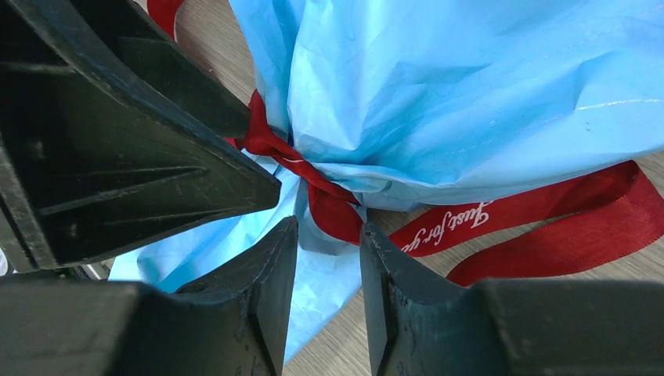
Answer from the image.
If someone said the camera shows the red ribbon at column 607, row 203 on the gripper's right, would you disagree or agree? -> agree
If the left side of the image is trimmed away right up to the gripper, is the red ribbon at column 607, row 203 removed? -> no
Which border of the image, right or left, is nearer to the blue paper at column 448, row 101? -> right
